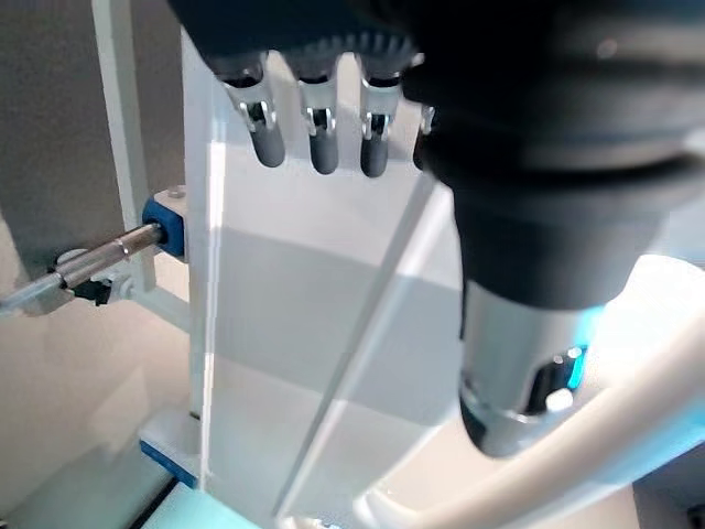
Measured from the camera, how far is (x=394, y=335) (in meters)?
0.205

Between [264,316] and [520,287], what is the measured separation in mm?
204

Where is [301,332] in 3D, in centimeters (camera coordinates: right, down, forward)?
(-4.0, 3.3, 23.5)

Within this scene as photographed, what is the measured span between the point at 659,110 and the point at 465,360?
2.46 inches

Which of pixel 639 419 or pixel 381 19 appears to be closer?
pixel 381 19

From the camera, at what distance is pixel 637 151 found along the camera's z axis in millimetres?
48

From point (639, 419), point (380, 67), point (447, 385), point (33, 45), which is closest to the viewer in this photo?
point (380, 67)

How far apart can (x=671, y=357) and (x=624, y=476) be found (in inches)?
2.63

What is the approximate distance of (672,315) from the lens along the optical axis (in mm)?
166

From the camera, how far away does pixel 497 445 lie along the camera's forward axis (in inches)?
3.82

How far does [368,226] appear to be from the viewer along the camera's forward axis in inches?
6.99

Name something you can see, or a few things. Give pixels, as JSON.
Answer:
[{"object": "bed", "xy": [308, 331]}, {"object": "blue fitting", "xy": [165, 227]}]

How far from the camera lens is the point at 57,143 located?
50.7 centimetres

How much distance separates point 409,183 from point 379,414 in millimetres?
164

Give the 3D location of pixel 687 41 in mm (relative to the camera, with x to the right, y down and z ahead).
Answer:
(39, -29, 40)

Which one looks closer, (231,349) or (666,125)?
(666,125)

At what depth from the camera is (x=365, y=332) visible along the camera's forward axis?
212mm

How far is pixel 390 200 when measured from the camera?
6.55 inches
